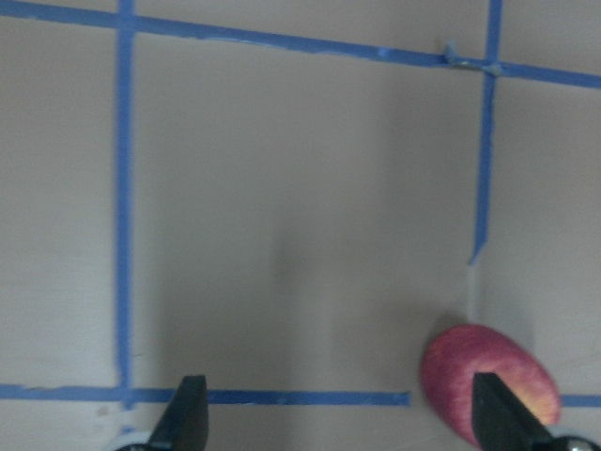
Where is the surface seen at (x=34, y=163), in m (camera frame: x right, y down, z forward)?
(-0.167, -0.039, 0.270)

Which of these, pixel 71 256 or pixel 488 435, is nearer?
pixel 488 435

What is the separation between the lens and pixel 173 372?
0.289 meters

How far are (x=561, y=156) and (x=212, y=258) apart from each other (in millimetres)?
258

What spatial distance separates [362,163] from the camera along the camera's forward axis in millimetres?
296

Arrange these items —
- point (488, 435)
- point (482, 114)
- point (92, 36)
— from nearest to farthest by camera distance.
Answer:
point (488, 435) < point (92, 36) < point (482, 114)

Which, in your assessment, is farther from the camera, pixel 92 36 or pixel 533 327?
pixel 533 327

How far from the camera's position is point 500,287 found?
0.314 m

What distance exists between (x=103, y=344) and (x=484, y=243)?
0.877ft

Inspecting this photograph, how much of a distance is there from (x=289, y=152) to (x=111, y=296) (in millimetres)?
149

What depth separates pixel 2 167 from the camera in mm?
268

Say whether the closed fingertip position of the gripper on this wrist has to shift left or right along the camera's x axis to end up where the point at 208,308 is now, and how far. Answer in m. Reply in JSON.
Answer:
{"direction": "left", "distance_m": 0.075}

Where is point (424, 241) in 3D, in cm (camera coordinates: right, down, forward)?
(8.5, 1.0, 30.5)

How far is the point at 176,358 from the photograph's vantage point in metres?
0.288

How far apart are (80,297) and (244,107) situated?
161 mm

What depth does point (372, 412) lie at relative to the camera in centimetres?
30.7

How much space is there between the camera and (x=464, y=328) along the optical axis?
30.2 cm

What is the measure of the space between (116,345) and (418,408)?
21.2cm

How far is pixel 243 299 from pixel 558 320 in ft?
0.757

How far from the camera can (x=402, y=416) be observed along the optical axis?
12.20 inches

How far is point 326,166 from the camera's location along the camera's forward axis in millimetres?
293

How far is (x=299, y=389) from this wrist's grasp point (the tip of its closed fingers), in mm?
150

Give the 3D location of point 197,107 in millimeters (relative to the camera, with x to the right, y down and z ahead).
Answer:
(-68, -77, 280)

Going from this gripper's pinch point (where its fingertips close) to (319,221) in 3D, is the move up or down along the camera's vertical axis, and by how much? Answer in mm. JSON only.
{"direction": "up", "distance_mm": 61}

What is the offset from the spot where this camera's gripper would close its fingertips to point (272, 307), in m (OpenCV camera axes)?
(-0.033, -0.003, 0.133)

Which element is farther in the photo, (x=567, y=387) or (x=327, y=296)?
(x=567, y=387)

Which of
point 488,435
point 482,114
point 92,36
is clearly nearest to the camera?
point 488,435
